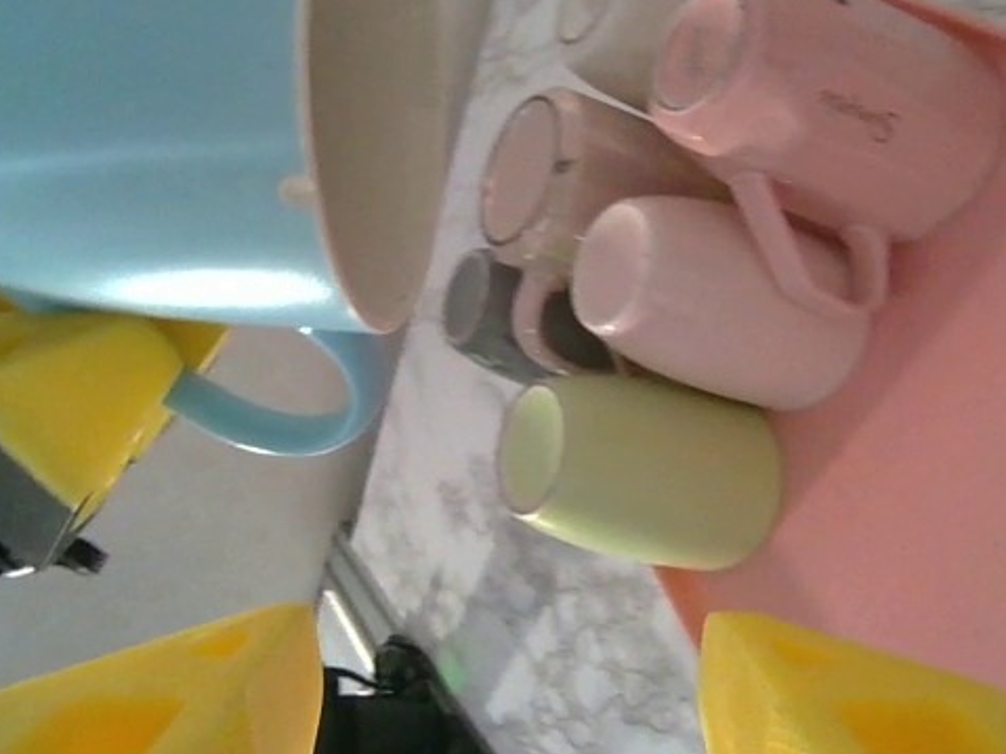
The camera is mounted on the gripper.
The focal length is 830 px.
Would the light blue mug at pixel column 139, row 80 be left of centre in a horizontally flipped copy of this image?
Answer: no
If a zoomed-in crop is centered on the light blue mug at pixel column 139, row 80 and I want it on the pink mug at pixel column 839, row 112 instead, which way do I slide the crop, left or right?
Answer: right
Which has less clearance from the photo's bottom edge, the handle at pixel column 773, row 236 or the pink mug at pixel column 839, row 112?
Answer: the handle
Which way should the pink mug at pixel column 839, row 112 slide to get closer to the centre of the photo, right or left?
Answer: left
